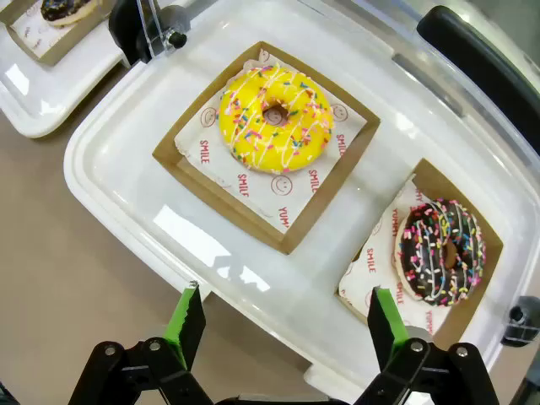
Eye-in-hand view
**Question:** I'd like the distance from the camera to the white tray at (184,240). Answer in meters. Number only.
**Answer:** 0.238

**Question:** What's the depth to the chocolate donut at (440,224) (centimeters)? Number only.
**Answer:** 22.6

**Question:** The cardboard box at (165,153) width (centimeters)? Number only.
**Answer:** 13.6

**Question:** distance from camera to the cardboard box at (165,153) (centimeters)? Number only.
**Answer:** 23.2

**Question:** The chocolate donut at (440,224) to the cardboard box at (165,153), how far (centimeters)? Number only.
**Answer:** 23.0

